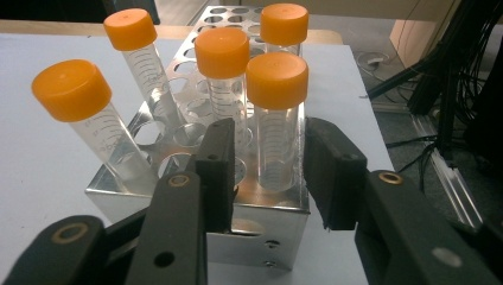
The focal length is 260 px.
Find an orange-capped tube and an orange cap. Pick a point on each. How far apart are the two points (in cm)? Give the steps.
Orange-capped tube: pixel (277, 69), depth ≈ 7.2 cm
Orange cap: pixel (70, 89), depth ≈ 7.9 cm
Difference across the image ≈ 6.3 cm
Depth difference = 7.9 − 7.2 = 0.7 cm
Total distance = √(difference across the image² + depth difference²) = √(6.3² + 0.7²) = 6.3 cm
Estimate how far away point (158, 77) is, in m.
0.132
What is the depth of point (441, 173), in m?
1.062
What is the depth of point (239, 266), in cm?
16.2
